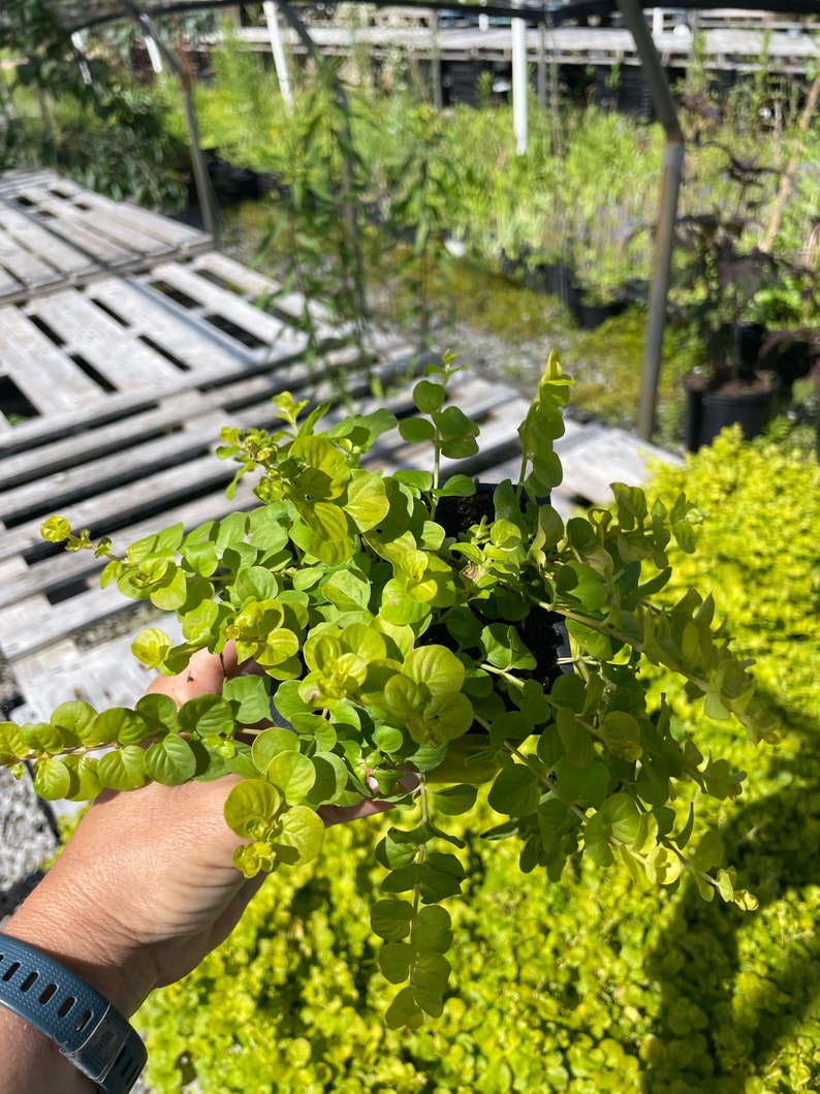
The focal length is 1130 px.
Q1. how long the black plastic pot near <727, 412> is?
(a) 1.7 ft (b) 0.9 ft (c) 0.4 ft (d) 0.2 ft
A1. b

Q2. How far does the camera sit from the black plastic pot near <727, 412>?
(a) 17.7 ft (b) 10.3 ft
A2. b

